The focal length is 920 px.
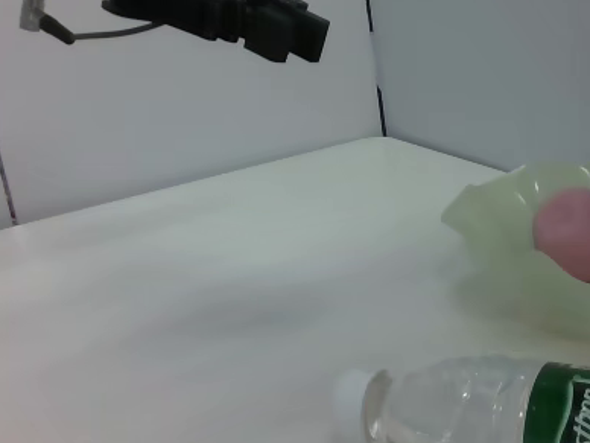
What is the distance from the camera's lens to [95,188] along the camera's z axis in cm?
93.9

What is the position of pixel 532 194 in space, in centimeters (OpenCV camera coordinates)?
(16.5, -1.9, 62.8)

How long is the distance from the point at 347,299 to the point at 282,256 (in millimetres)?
107

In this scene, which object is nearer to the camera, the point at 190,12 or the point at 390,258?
the point at 190,12

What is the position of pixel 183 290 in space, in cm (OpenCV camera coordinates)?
(-8.0, 4.9, 68.3)

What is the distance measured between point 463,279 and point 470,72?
29.2 centimetres

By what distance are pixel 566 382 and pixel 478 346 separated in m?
0.160

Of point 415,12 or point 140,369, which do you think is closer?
point 140,369

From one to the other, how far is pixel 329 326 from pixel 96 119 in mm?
431

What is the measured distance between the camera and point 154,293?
68.5cm

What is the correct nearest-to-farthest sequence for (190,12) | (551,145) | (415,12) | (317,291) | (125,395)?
(190,12) → (125,395) → (317,291) → (551,145) → (415,12)

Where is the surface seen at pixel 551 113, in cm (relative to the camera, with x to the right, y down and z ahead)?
(21.4, -9.0, 75.4)

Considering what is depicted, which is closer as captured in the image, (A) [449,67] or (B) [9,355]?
(B) [9,355]

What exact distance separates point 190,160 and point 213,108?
0.059 meters

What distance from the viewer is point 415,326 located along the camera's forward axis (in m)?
0.567

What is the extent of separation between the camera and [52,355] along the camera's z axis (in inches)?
23.99

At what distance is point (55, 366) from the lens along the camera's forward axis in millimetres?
594

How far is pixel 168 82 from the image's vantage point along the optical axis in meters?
0.937

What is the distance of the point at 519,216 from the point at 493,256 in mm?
71

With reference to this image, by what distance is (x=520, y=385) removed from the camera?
0.384 meters

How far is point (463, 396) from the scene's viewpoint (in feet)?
1.331

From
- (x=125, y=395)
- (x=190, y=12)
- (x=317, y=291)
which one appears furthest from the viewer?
(x=317, y=291)

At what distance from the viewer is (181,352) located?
583 millimetres
